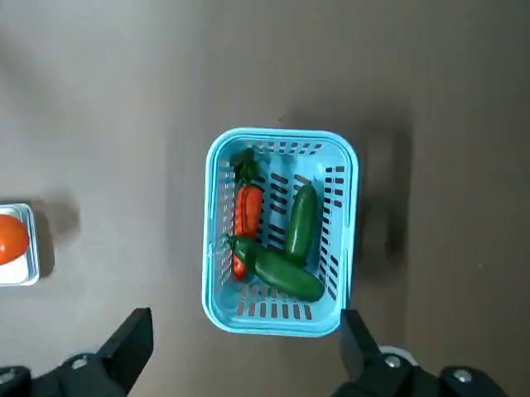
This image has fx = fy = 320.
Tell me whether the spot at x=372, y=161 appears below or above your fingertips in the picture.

above

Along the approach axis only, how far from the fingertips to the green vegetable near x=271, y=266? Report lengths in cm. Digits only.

34.5

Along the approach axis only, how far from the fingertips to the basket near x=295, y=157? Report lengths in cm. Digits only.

42.2

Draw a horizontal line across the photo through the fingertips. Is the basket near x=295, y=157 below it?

no

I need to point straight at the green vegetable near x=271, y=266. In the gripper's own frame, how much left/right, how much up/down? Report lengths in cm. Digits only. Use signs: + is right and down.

(+1.5, +9.2)

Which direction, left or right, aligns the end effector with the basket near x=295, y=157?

right

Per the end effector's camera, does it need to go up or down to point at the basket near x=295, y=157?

up

